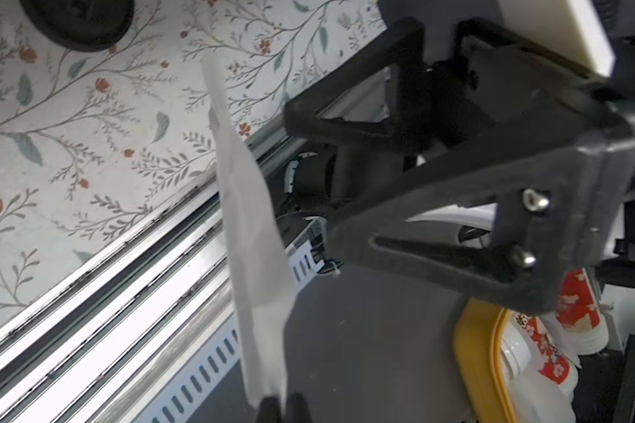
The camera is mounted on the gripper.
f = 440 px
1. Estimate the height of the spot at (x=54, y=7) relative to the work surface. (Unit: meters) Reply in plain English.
Its height is 0.02 meters.
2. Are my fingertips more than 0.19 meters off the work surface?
Yes.
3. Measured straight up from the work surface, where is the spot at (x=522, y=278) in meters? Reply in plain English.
Its height is 0.32 meters.
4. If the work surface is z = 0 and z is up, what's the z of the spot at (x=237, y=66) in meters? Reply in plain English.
Its height is 0.00 meters.
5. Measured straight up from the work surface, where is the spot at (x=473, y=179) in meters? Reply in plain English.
It's 0.32 meters up.
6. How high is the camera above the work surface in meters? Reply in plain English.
It's 0.38 meters up.
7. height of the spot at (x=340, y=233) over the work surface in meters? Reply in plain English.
It's 0.29 meters up.
